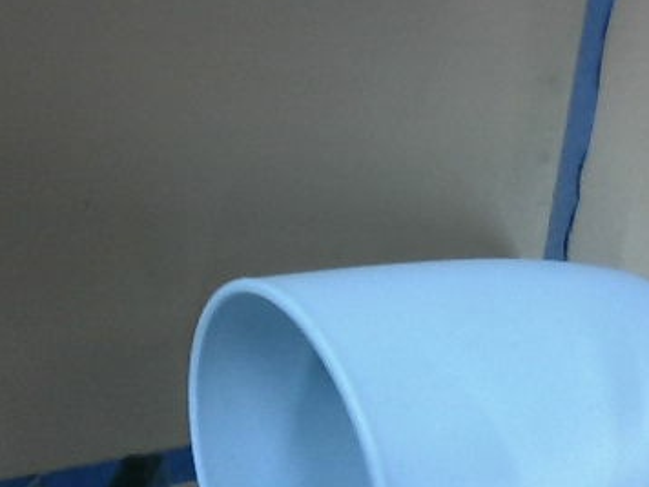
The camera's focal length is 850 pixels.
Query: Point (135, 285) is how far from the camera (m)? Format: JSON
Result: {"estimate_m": 0.188}
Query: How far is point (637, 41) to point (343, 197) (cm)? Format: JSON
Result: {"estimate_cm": 10.2}
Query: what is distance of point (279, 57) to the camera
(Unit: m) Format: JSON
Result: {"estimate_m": 0.192}
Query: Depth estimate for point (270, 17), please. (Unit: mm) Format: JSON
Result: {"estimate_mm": 189}
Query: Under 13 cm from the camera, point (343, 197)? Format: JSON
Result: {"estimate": false}
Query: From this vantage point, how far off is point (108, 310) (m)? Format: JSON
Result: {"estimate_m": 0.186}
